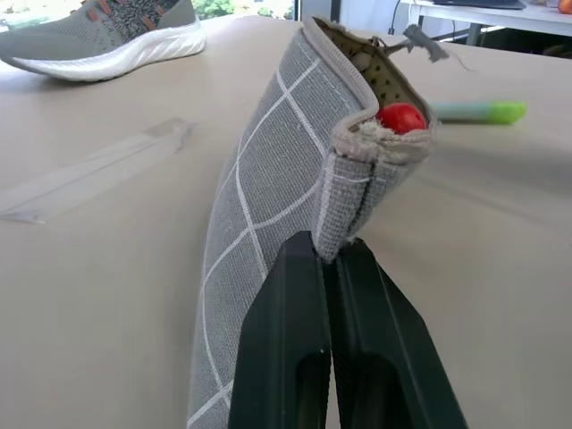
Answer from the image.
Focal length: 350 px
Does the grey plaid pouch at (269,206) fall at a range of less than 2 in from the camera?
[A] No
[B] Yes
A
Which is the more faraway one, point (308,67) or point (17,236)?
[A] point (17,236)
[B] point (308,67)
A
Depth estimate for point (326,49), please.
[A] 2.8 in
[B] 1.7 in
[C] 4.6 in
C
Tell me the distance from the camera to point (218,242).
[A] 1.5 in
[B] 10.6 in
[C] 2.9 in
[D] 5.5 in
D
How far away does point (248,239) sit from the point where this was shot?
[A] 4.7 in
[B] 9.4 in
[C] 2.3 in
A
Give me the range from the camera to point (175,283).
[A] 10.2 in
[B] 5.9 in
B
